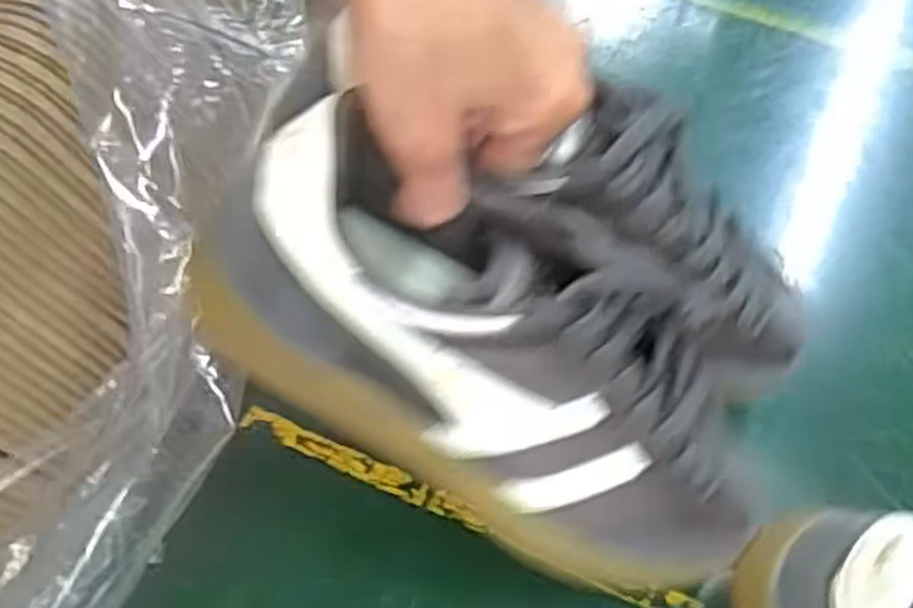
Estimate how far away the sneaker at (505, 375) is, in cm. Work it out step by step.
Edges: (232, 193), (753, 532)
True size across the view: about 23.2 cm
Size in the image = sqrt((753 - 232)^2 + (532 - 193)^2) = 622 px
Focal length: about 920 px
Distance = focal length * true size / size in the image = 920 * 23.2 / 622 = 34.3 cm
